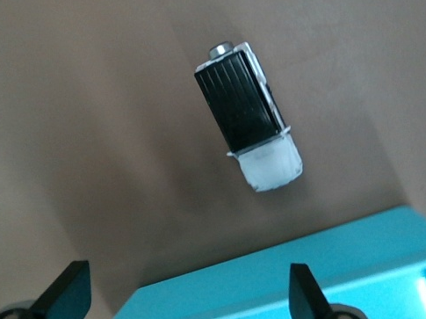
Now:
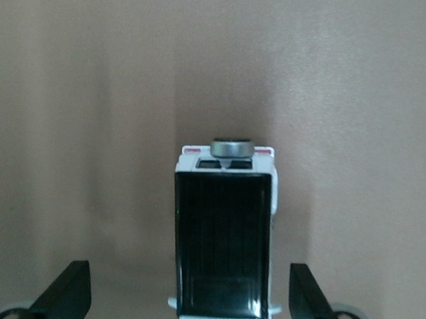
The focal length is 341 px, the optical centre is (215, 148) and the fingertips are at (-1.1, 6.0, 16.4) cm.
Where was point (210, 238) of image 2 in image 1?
[228, 101]
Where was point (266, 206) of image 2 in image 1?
[248, 67]
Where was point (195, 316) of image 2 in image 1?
[243, 150]
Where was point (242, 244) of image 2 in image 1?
[246, 96]
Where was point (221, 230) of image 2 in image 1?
[231, 93]
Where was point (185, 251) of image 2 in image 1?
[219, 116]
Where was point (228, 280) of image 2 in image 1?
[248, 118]
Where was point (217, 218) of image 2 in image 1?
[226, 88]
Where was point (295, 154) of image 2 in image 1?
[264, 43]
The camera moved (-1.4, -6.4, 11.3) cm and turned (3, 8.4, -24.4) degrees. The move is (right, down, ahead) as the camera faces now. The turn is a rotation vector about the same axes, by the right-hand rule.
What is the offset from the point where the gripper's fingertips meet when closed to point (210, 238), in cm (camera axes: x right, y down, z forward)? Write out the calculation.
In image 1: (228, 101)
Lens distortion: small
Without the rotation = (228, 101) rotated by (-3, -8.4, 24.4) degrees = (194, 118)
Shift in y = 118 - 238 = -120 px
Pixels from centre = 118 - 148 = -30 px
Depth = (focal length * move down - pixels from centre * move ahead) / shift = (341 * (-6.4) - (-30) * 11.3) / (-120) = (-2182.4 - (-339)) / (-120) = -1843.4 / (-120) = 15.4 cm
Right of the camera = (x - centre x) * depth / focal length = (210 - 215) * 15.4 / 341 = -0.2 cm
Down from the camera = (y - centre y) * depth / focal length = (238 - 148) * 15.4 / 341 = 4.1 cm
From the fingertips = (right, down, depth) - fingertips = (-0.2, 4.1, 15.4) - (-1.1, 6.0, 16.4) = (0.9, -1.9, -1.0) cm
Would the fingertips close on that exact spot? no
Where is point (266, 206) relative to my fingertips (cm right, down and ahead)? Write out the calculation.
In image 1: (248, 67)
Lens distortion: small
Without the rotation = (248, 67) rotated by (-3, -8.4, 24.4) degrees = (225, 96)
Shift in y = 96 - 206 = -110 px
Pixels from centre = 96 - 148 = -52 px
Depth = (focal length * move down - pixels from centre * move ahead) / shift = (341 * (-6.4) - (-52) * 11.3) / (-110) = (-2182.4 - (-587.6)) / (-110) = -1594.8 / (-110) = 14.5 cm
Right of the camera = (x - centre x) * depth / focal length = (266 - 215) * 14.5 / 341 = 2.2 cm
Down from the camera = (y - centre y) * depth / focal length = (206 - 148) * 14.5 / 341 = 2.5 cm
From the fingertips = (right, down, depth) - fingertips = (2.2, 2.5, 14.5) - (-1.1, 6.0, 16.4) = (3.3, -3.5, -1.9) cm
Would the fingertips close on that exact spot? no
